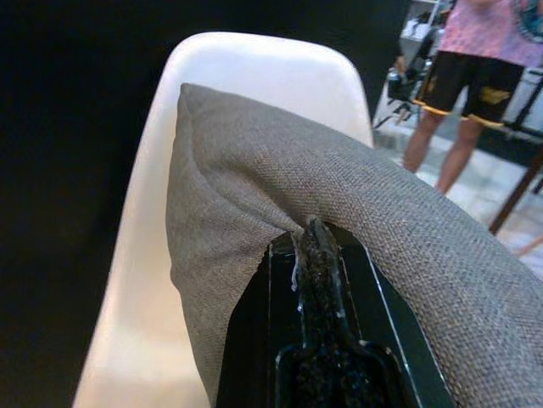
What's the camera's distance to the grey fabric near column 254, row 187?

Around 0.142m.

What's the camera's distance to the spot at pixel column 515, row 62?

Around 1.235m.

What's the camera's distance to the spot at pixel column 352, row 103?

Around 0.469m.

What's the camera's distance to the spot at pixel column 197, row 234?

Around 0.153m.

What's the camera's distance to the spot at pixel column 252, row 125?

Around 0.175m.

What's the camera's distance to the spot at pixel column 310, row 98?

Around 0.462m.

